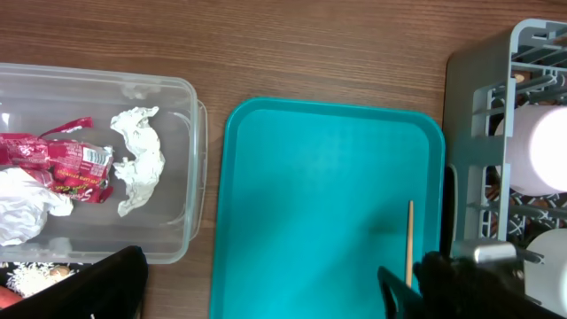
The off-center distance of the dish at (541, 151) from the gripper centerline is 29.4 cm right.
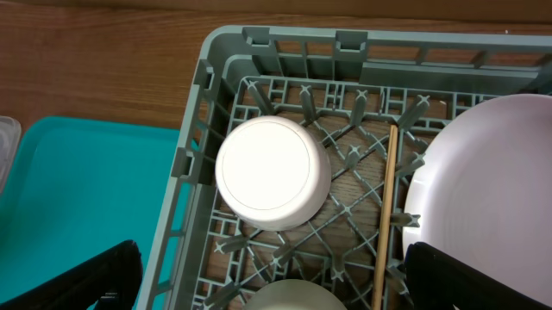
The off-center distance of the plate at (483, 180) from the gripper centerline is 16.4 cm right.
